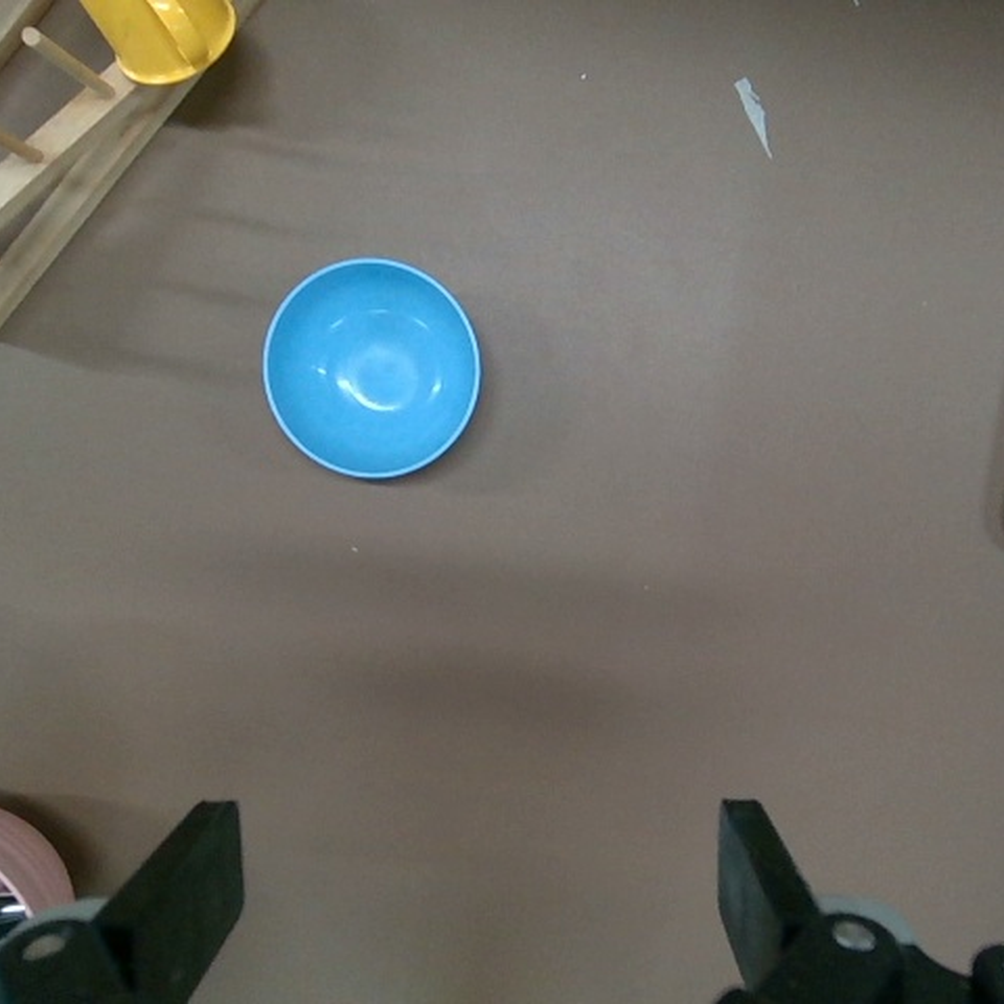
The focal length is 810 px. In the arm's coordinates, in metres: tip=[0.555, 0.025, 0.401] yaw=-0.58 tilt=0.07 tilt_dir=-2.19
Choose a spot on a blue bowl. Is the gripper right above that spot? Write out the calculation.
Blue bowl: pixel (371, 356)
Going straight down, the gripper lands at: (521, 507)
Gap right in the picture ≈ -0.097 m
Gap up in the picture ≈ 0.105 m
Picture right, in the arm's axes = (cos(yaw), sin(yaw)) = (cos(-0.58), sin(-0.58)) = (0.836, -0.548)
Picture up, in the arm's axes = (-sin(yaw), cos(yaw)) = (0.548, 0.836)
Move = gap right × picture right + gap up × picture up = -0.097 × (0.836, -0.548) + 0.105 × (0.548, 0.836) = (-0.024, 0.141) m
Goal = tip + move = (0.555, 0.025) + (-0.024, 0.141) = (0.531, 0.166) m
Length of the move = √((-0.024)² + 0.141²) = 0.143 m
Lined up (within 0.02 m)? 0.143 ≥ 0.02, so no
